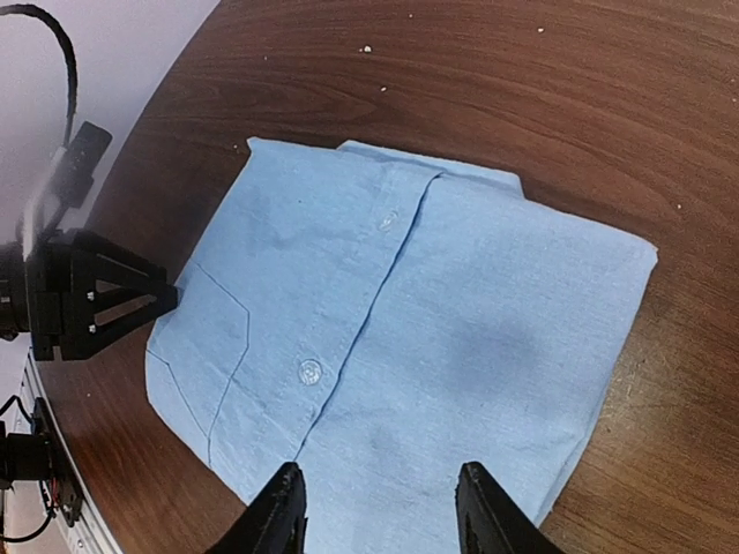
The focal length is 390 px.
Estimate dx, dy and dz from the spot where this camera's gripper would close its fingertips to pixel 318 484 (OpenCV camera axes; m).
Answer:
(-0.031, 0.052, 0.087)

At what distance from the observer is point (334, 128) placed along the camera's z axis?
273 millimetres

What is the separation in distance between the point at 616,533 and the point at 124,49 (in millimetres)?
721

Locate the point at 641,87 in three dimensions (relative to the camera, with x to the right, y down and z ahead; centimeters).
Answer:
(16.1, -11.4, 18.0)

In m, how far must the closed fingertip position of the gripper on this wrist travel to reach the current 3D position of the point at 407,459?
0.084

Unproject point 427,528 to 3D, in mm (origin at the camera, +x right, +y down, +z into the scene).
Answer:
(24, 117, 154)

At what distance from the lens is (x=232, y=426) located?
203 mm

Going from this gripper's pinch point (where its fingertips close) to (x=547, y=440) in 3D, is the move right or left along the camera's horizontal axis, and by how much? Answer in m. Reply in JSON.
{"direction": "right", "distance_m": 0.071}

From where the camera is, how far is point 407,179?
0.669ft

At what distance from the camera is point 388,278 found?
0.193 meters

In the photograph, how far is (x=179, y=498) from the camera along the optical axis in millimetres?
250

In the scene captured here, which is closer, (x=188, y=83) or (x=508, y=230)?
(x=508, y=230)

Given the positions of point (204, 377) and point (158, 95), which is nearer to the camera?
point (204, 377)

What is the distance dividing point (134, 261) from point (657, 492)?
0.363 metres

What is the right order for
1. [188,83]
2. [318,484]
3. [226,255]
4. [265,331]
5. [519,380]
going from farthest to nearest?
[188,83], [226,255], [265,331], [318,484], [519,380]

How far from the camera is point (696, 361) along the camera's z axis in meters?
0.139

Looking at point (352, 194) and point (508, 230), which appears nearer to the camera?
point (508, 230)

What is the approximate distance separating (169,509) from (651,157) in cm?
42.1

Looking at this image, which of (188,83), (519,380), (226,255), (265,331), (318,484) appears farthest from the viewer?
(188,83)

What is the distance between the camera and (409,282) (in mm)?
188

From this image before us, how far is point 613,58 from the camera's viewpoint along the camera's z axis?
192 mm

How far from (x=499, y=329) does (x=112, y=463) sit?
1.254ft

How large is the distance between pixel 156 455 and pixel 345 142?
294mm

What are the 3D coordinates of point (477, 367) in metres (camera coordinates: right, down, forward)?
(0.045, 0.041, 0.165)

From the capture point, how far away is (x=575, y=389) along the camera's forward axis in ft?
0.465

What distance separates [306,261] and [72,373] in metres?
0.399

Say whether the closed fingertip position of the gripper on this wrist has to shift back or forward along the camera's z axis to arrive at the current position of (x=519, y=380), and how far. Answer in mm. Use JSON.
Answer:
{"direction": "forward", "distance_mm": 63}
